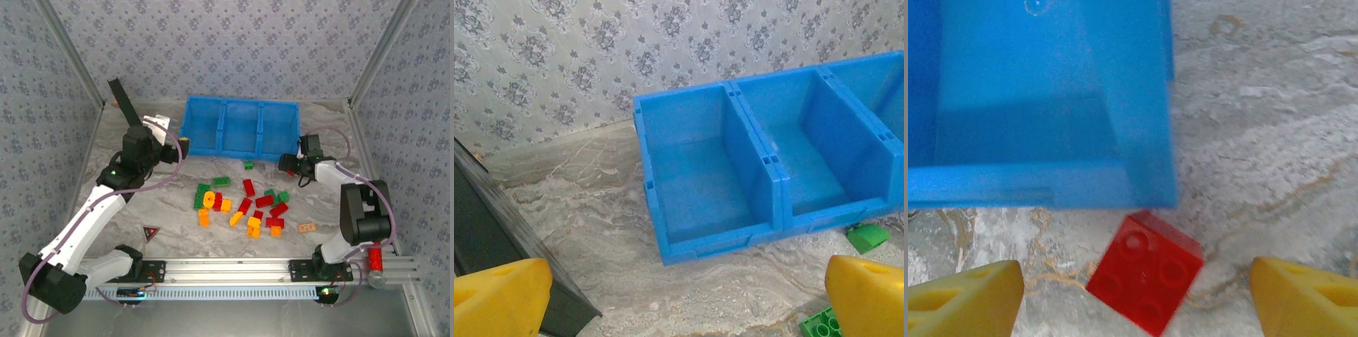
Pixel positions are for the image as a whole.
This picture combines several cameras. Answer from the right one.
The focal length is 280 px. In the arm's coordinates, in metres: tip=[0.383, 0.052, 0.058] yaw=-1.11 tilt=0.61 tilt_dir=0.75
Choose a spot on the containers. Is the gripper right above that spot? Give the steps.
Containers: pixel (1151, 140)
Where the gripper would land: (1137, 271)
Error right in the image ≈ 0.012 m
Error up in the image ≈ 0.035 m
Image right, in the arm's axes = (cos(yaw), sin(yaw)) = (cos(-1.11), sin(-1.11)) = (0.445, -0.896)
Image up, in the arm's axes = (-sin(yaw), cos(yaw)) = (0.896, 0.445)
Move = error right · image right + error up · image up = 0.012 · (0.445, -0.896) + 0.035 · (0.896, 0.445) = (0.037, 0.005) m
New position = tip + move = (0.383, 0.052) + (0.037, 0.005) = (0.420, 0.057) m
Distance to move = √(0.037² + 0.005²) = 0.037 m
Lined up (within 0.02 m)? 0.037 ≥ 0.02, so no
